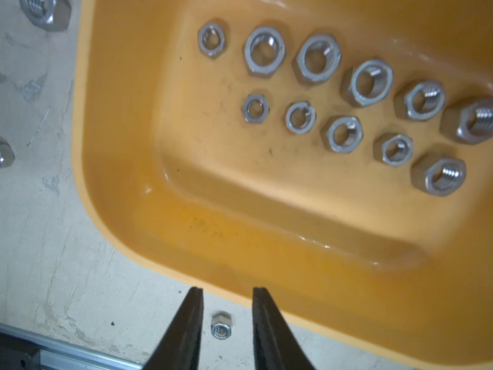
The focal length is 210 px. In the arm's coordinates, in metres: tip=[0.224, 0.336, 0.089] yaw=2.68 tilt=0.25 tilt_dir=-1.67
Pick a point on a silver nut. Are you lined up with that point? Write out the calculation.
Silver nut: at (472, 121)
Spot straight below the gripper: (234, 250)
Offset right in the picture ≈ 0.145 m
Offset up in the picture ≈ 0.078 m
Picture right, in the arm's axes = (cos(yaw), sin(yaw)) = (cos(2.68), sin(2.68)) = (-0.895, 0.445)
Picture up, in the arm's axes = (-sin(yaw), cos(yaw)) = (-0.445, -0.895)
Move = offset right × picture right + offset up × picture up = 0.145 × (-0.895, 0.445) + 0.078 × (-0.445, -0.895) = (-0.164, -0.005) m
Target = tip + move = (0.224, 0.336) + (-0.164, -0.005) = (0.060, 0.331) m
Distance to move = √((-0.164)² + (-0.005)²) = 0.164 m
Lined up (within 0.02 m)? 0.164 ≥ 0.02, so no
